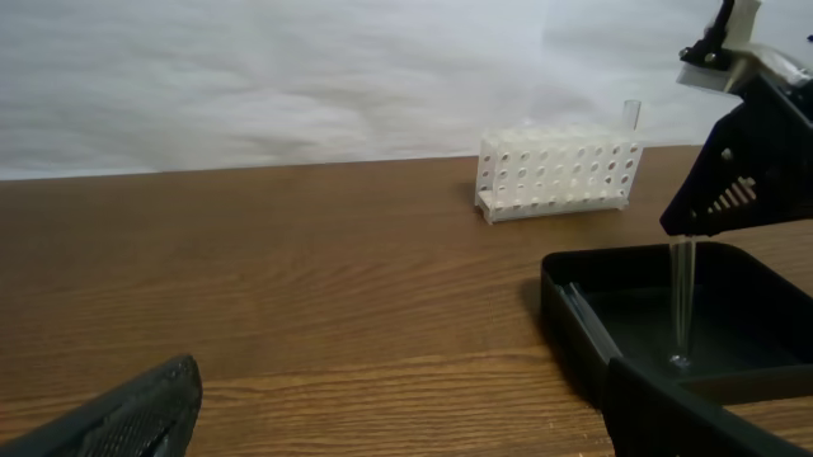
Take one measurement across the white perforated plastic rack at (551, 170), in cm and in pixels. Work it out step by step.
True size ≈ 18.5 cm
Edge pixels: (478, 171), (640, 153)
Apparent size = √((640 − 478)² + (171 − 153)²) = 163 px
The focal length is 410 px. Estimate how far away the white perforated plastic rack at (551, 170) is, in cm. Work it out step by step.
Depth = focal length × true size / apparent size = 410 × 18.5 / 163 = 46.5 cm
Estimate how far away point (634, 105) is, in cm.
63.3
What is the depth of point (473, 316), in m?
0.350
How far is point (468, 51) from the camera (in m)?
0.561
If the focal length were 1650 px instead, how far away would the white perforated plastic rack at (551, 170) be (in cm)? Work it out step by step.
Depth = focal length × true size / apparent size = 1650 × 18.5 / 163 = 187.3 cm
